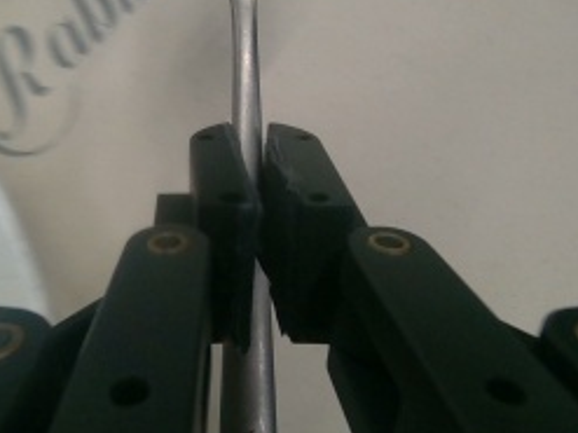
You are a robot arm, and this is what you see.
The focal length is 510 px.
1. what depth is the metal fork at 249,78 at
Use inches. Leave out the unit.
4.6
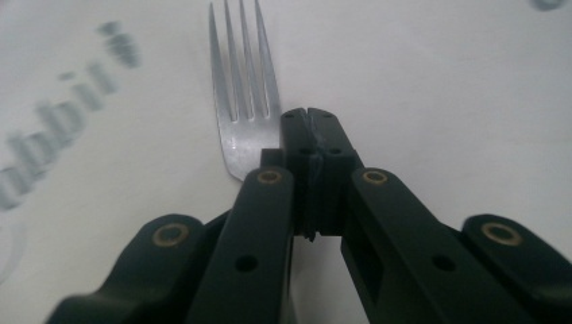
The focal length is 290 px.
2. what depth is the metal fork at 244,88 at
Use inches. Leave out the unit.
4.3
